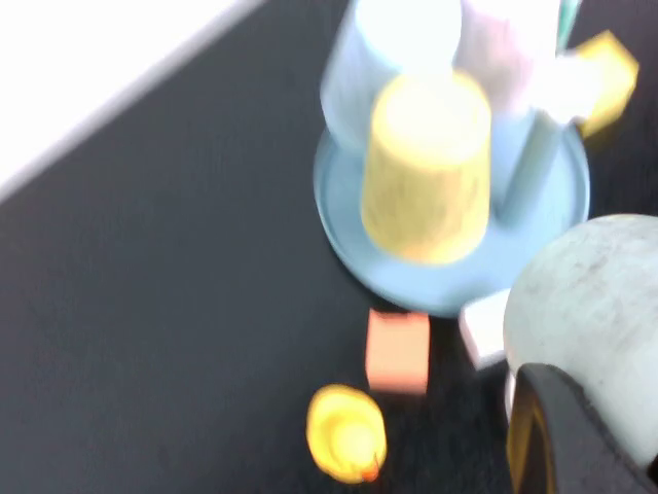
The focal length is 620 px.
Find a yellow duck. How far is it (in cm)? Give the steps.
Position in the image: (345, 434)
Opposite edges: (306, 434), (385, 434)
Span in the image = 385 − 306 = 79 px
Real span ≈ 5.0 cm
Depth = focal length × real span / span in the image = 620 × 5.0 / 79 = 39.2 cm
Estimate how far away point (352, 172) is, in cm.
51.4
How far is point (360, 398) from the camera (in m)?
0.418
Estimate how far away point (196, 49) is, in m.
0.595
